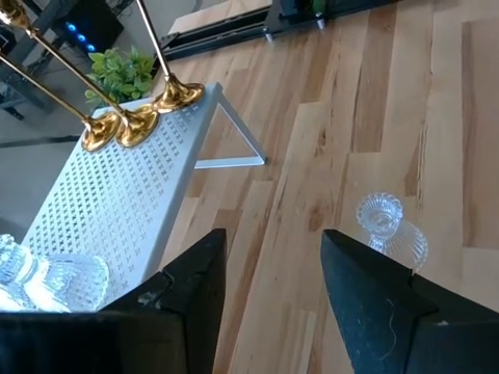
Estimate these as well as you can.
How far off is the tall brass candle holder @ column 101, row 126 from the hand's fingertips (millimeters)?

About 417 mm

Please estimate how far the gold candle stick holder @ column 138, row 121 lies ahead of the gripper tips along its pointing axis. Measure in millimeters.

About 331 mm

If I wanted my jaws lined up with the gold candle stick holder @ column 138, row 121, how far would I slide sideways (millimeters)?

Left: 141 mm

